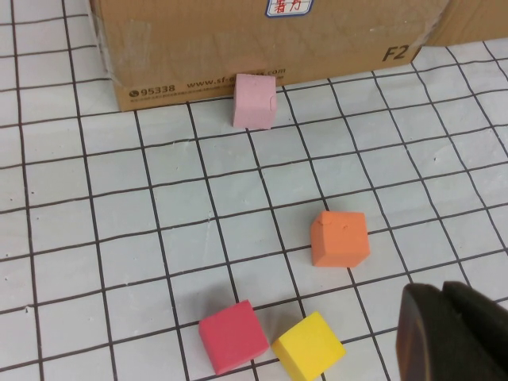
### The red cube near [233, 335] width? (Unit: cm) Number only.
4.1

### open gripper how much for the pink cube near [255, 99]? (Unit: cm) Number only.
3.8

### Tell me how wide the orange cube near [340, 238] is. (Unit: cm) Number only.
4.8

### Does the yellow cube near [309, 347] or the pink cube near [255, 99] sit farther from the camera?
pink cube

